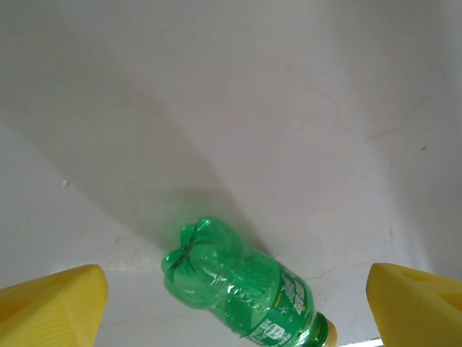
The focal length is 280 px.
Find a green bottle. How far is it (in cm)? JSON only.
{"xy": [238, 285], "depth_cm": 19.0}
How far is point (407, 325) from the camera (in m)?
0.074
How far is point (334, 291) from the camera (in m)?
0.285
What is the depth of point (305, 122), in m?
0.256
